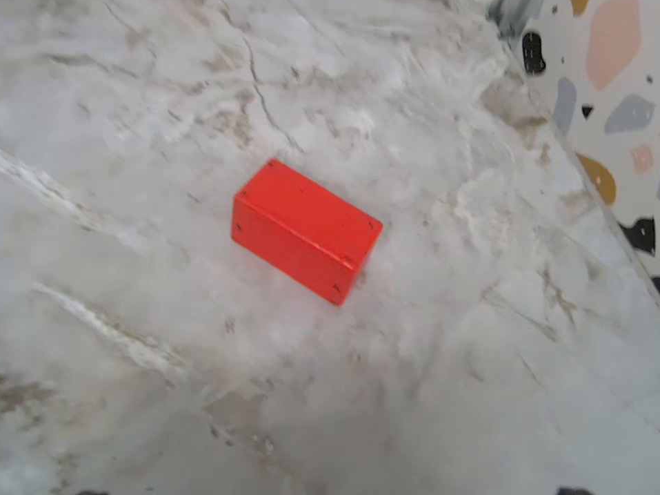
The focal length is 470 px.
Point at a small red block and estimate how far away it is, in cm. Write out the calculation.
Position in the image: (305, 228)
Opposite edges: (239, 191), (362, 266)
Size in the image = sqrt((362 - 239)^2 + (266 - 191)^2) = 144 px
Actual size: about 5.8 cm
Distance from the camera = focal length * actual size / size in the image = 470 * 5.8 / 144 = 18.9 cm
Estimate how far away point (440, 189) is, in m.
0.26
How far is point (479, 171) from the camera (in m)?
0.28
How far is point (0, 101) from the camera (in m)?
0.23
